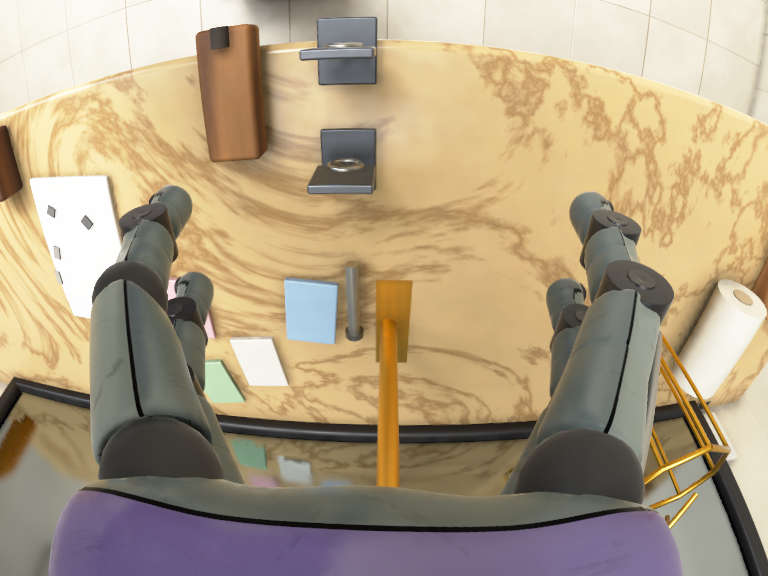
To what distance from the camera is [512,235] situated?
1.279ft

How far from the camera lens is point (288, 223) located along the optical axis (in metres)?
0.385

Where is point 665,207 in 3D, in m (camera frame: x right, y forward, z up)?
(0.322, 0.360, 0.092)

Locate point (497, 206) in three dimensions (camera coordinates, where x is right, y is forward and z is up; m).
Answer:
(0.112, 0.371, 0.081)

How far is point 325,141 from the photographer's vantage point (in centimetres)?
32.9

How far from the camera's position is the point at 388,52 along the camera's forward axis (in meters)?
0.287

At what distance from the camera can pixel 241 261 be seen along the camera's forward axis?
41.2 cm

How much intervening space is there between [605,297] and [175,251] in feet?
0.383

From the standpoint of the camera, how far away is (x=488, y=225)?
0.384 metres

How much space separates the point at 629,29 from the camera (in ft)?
3.069

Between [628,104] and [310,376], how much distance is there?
19.79 inches

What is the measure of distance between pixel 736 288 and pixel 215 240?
68.7 centimetres

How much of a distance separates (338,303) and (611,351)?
0.399m

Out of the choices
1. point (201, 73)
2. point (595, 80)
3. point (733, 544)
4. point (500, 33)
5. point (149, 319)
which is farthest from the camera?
point (500, 33)

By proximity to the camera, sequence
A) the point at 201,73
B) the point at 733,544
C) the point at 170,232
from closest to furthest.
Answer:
1. the point at 170,232
2. the point at 201,73
3. the point at 733,544

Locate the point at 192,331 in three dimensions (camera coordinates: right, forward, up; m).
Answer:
(-0.062, 0.116, -0.014)

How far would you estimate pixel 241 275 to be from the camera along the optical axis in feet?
1.387

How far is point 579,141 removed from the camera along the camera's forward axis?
0.326 meters

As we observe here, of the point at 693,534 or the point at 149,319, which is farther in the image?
the point at 693,534

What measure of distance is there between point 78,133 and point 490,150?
17.12 inches

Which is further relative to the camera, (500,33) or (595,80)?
(500,33)

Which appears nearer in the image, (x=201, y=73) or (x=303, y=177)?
(x=201, y=73)

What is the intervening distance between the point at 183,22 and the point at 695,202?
1416 mm
